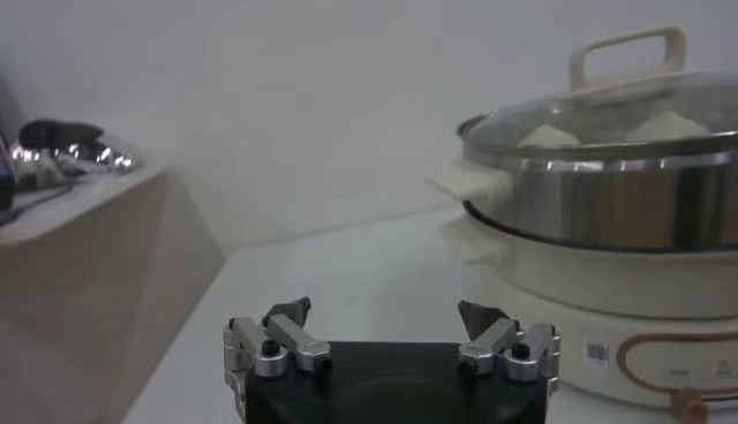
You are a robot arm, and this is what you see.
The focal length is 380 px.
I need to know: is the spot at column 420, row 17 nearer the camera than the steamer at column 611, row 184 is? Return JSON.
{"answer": false}
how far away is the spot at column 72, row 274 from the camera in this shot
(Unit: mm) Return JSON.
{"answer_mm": 779}
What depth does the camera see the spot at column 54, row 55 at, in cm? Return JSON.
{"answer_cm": 64.3}
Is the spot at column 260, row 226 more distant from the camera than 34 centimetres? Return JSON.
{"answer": true}
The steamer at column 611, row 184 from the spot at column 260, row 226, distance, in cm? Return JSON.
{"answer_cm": 65.4}
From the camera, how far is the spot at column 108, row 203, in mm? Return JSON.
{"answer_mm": 733}
